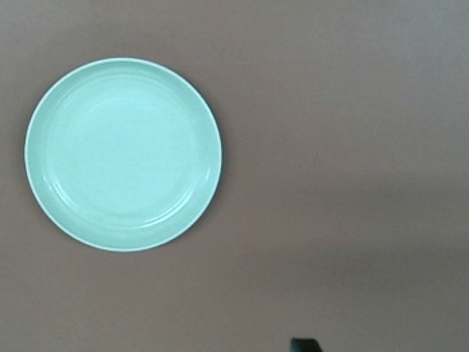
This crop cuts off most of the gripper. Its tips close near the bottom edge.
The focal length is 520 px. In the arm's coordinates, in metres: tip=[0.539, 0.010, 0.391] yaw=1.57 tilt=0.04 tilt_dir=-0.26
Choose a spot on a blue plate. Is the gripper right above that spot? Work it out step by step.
Blue plate: pixel (123, 138)
Going straight down, the gripper lands at: (165, 159)
Offset right in the image: about -0.043 m
Offset up in the image: about 0.023 m
Image right, in the arm's axes = (cos(yaw), sin(yaw)) = (cos(1.57), sin(1.57)) = (0.001, 1.000)
Image up, in the arm's axes = (-sin(yaw), cos(yaw)) = (-1.000, 0.001)
Move = offset right * image right + offset up * image up = -0.043 * (0.001, 1.000) + 0.023 * (-1.000, 0.001) = (-0.023, -0.043) m
New position = tip + move = (0.539, 0.010) + (-0.023, -0.043) = (0.516, -0.033) m
Length of the move = sqrt((-0.023)^2 + (-0.043)^2) = 0.049 m
Lined up (within 0.02 m)? 0.049 >= 0.02, so no
